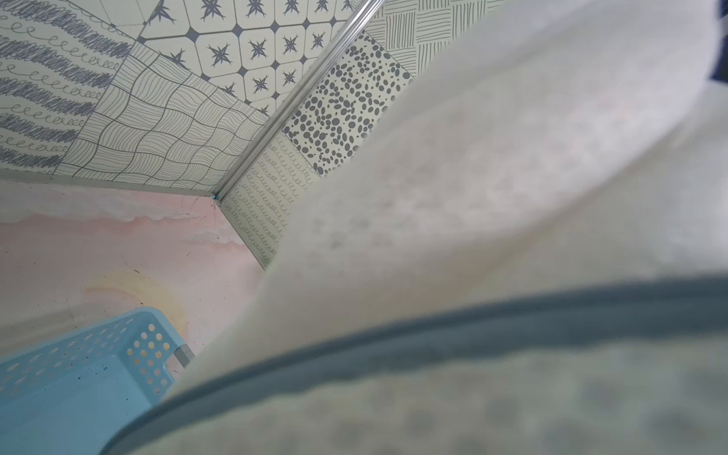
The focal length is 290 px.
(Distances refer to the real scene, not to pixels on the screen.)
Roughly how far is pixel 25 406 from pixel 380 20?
897mm

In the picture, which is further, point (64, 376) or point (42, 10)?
point (42, 10)

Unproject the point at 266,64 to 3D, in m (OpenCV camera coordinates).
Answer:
(-0.226, -0.352, 0.661)

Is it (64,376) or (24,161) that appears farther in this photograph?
(24,161)

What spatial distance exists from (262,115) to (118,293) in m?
0.519

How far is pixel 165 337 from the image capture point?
14.51 inches

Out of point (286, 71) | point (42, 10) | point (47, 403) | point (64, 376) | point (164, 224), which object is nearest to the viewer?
point (47, 403)

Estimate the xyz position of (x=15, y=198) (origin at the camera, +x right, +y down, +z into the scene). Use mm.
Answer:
(-512, -39, 412)

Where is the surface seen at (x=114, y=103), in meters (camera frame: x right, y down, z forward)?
(-0.431, -0.200, 0.487)

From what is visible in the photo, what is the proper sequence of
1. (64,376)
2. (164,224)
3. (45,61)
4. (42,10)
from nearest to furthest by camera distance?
(64,376)
(42,10)
(45,61)
(164,224)

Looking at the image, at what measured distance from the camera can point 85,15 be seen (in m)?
0.381

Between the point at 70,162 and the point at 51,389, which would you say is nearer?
the point at 51,389

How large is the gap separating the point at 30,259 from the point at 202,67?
40.0cm

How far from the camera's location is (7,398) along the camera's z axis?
272 millimetres

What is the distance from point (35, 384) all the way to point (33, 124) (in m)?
0.365

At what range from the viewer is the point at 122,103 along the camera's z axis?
0.498 meters

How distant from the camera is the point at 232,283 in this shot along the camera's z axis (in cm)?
64.7

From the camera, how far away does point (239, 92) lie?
26.21 inches

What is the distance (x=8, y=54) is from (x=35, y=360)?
0.365 m

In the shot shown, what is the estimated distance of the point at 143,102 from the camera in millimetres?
524

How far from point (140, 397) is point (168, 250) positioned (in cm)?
27.4

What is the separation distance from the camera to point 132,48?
0.449 metres

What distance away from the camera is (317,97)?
0.802m
